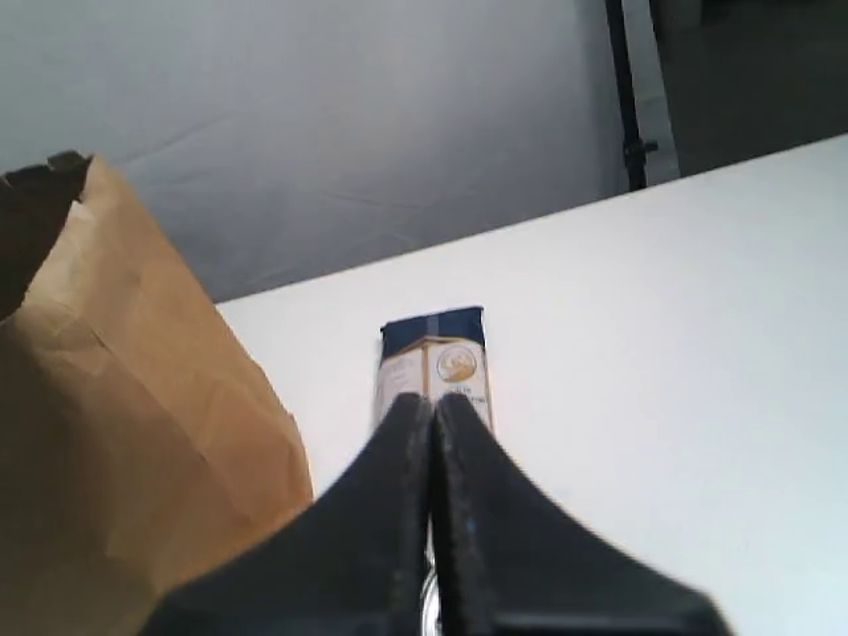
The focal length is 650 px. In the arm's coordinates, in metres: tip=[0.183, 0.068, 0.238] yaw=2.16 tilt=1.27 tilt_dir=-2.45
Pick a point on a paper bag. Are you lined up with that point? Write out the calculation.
Paper bag: pixel (154, 460)
Where the gripper would land if it went straight down: below the picture
Gap right in the picture ~ -0.168 m
Gap up in the picture ~ 0.122 m
Picture right, in the arm's axes = (cos(yaw), sin(yaw)) = (cos(2.16), sin(2.16)) = (-0.556, 0.831)
Picture up, in the arm's axes = (-sin(yaw), cos(yaw)) = (-0.831, -0.556)
Move = gap right * picture right + gap up * picture up = -0.168 * (-0.556, 0.831) + 0.122 * (-0.831, -0.556) = (-0.008, -0.207) m
Goal = tip + move = (0.183, 0.068) + (-0.008, -0.207) = (0.175, -0.139) m
Length of the move = sqrt((-0.008)**2 + (-0.207)**2) = 0.207 m
Lined up (within 0.02 m)? 0.207 >= 0.02, so no
